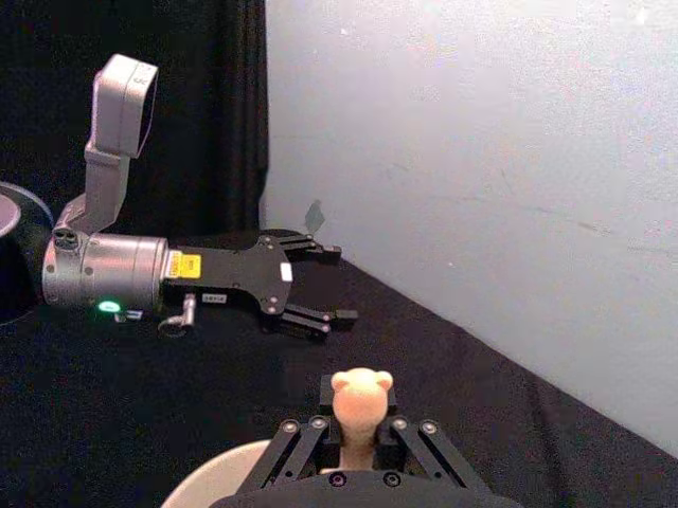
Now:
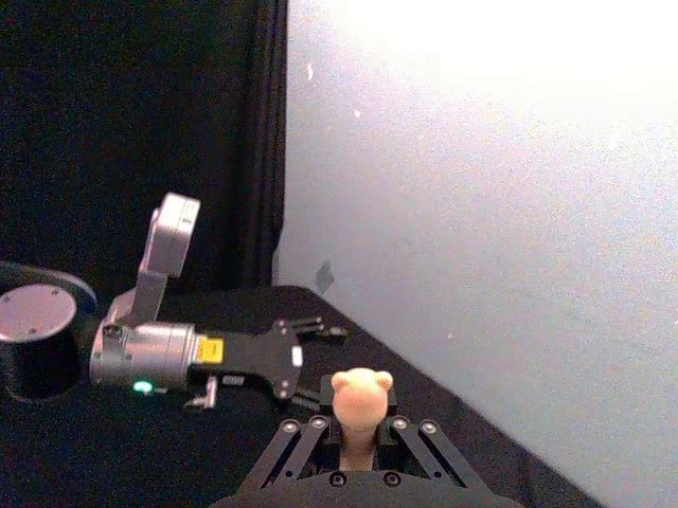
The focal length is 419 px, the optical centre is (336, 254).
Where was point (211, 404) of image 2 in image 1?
[189, 321]
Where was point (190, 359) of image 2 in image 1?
[162, 274]
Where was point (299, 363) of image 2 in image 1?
[289, 279]
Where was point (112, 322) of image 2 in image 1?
[64, 226]
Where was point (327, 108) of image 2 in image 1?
[312, 29]
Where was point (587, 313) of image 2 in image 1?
[606, 225]
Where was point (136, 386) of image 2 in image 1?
[101, 306]
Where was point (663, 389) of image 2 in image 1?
out of view
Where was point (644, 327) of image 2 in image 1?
[673, 233]
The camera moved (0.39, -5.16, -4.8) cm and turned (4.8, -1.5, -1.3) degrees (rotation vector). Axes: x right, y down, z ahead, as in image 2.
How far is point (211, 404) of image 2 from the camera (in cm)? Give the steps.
Match in image 1: (189, 321)
Lens distortion: small
Corrected for the turn = (189, 321) rotated by (-4.8, 1.5, 1.3) degrees = (197, 354)
Parallax in y = 354 - 404 = -50 px
Pixels from centre = 354 - 254 = 100 px
Depth = (focal length * move down - pixels from centre * move ahead) / parallax = (419 * (-5.16) - 100 * (-4.8)) / (-50) = (-2162.04 - (-480)) / (-50) = -1682.04 / (-50) = 33.6 cm
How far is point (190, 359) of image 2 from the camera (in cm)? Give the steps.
Match in image 1: (162, 274)
Lens distortion: small
Corrected for the turn = (162, 274) rotated by (-4.8, 1.5, 1.3) degrees = (173, 305)
Parallax in y = 305 - 359 = -54 px
Pixels from centre = 305 - 254 = 51 px
Depth = (focal length * move down - pixels from centre * move ahead) / parallax = (419 * (-5.16) - 51 * (-4.8)) / (-54) = (-2162.04 - (-244.8)) / (-54) = -1917.24 / (-54) = 35.5 cm
